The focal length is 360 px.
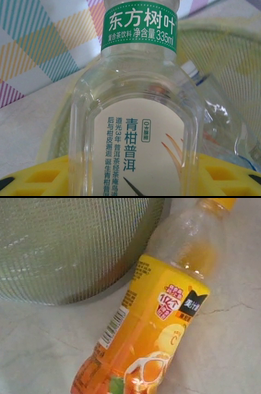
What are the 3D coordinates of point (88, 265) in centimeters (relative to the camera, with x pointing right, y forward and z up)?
(-3.1, 28.7, 2.4)

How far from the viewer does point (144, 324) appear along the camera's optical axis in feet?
0.886

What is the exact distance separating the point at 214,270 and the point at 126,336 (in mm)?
97

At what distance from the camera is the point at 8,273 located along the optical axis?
0.249 meters

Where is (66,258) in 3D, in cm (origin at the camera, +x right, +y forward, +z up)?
(-4.3, 26.4, 2.7)

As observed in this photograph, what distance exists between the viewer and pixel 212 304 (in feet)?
1.016

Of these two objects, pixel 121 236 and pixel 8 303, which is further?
pixel 8 303

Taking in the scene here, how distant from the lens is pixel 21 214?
20.3 cm

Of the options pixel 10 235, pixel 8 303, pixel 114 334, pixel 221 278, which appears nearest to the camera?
pixel 10 235

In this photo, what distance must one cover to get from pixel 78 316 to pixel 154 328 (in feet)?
0.389

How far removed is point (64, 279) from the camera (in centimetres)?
28.6

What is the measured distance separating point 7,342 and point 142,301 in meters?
0.190

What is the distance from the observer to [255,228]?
30.3 centimetres

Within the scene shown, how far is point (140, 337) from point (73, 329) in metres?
0.115

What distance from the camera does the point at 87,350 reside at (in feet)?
1.170

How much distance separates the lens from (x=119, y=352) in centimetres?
27.3

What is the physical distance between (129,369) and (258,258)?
0.141 m

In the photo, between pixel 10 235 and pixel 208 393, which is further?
pixel 208 393

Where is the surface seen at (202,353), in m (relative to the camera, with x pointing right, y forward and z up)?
(0.062, 0.307, -0.049)

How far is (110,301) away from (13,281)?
0.111m

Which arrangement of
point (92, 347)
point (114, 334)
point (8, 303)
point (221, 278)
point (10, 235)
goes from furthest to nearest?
1. point (8, 303)
2. point (92, 347)
3. point (221, 278)
4. point (114, 334)
5. point (10, 235)

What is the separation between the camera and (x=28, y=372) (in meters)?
0.383
